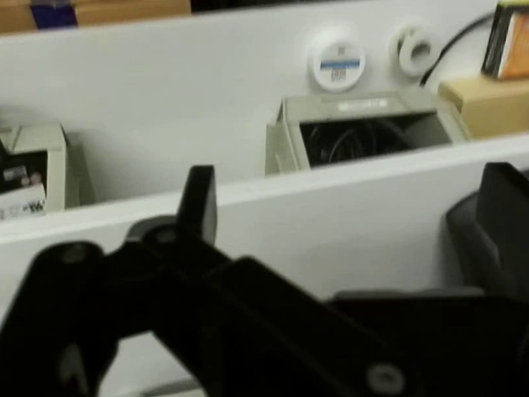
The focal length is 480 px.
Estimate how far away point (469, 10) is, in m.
0.625
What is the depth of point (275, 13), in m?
0.572
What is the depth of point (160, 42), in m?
0.556
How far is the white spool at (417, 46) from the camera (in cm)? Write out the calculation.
Actual size ~ 5.4 cm
Edge pixels: (399, 67), (428, 35)
Size in the image = sqrt((428 - 399)**2 + (67 - 35)**2) = 43 px
Distance = focal length * actual size / size in the image = 480 * 5.4 / 43 = 60.3 cm
